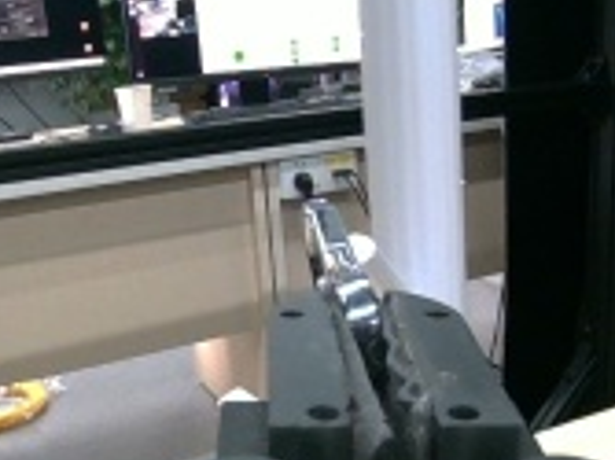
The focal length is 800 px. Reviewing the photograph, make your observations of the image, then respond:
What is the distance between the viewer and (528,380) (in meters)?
1.793

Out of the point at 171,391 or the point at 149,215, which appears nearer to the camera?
the point at 149,215

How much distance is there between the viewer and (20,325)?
4.944 ft

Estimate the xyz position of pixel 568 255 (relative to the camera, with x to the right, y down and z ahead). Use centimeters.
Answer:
(56.6, 5.9, 174.2)

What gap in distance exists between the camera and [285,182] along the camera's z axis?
66.59 inches

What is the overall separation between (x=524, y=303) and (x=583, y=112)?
41.7cm

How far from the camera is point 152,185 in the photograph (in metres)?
1.571

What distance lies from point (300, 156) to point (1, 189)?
0.604 m

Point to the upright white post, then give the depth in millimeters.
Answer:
(414,119), 176 millimeters

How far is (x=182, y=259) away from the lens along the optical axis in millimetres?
1629

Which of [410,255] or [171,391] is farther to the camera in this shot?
[171,391]

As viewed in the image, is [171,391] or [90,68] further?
[171,391]

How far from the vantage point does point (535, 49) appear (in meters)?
1.630

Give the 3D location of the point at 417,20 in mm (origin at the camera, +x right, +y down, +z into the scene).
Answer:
(23, -44, 175)

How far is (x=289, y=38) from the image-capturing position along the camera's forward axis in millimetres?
2133

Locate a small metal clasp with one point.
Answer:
(336, 266)

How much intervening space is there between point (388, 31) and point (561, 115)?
5.191 ft

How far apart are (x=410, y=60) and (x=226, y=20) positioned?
194.7cm

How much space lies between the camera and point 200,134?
151.6cm
